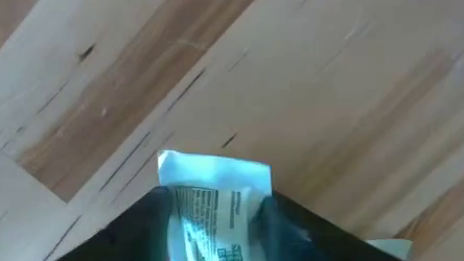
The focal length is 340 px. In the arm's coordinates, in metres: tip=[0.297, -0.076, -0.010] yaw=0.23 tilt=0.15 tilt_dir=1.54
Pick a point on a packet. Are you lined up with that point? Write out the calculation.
Packet: at (209, 216)
Going straight down, the gripper lands at: (217, 206)
Offset right in the picture ≈ -0.004 m
Offset up in the picture ≈ 0.002 m
Picture right, in the arm's axes = (cos(yaw), sin(yaw)) = (cos(0.23), sin(0.23)) = (0.974, 0.228)
Picture up, in the arm's axes = (-sin(yaw), cos(yaw)) = (-0.228, 0.974)
Move = offset right · picture right + offset up · picture up = -0.004 · (0.974, 0.228) + 0.002 · (-0.228, 0.974) = (-0.004, 0.001) m
Target = tip + move = (0.297, -0.076) + (-0.004, 0.001) = (0.293, -0.075) m
Distance to move = √((-0.004)² + 0.001²) = 0.004 m
Lined up (within 0.02 m)? 0.004 < 0.02, so yes
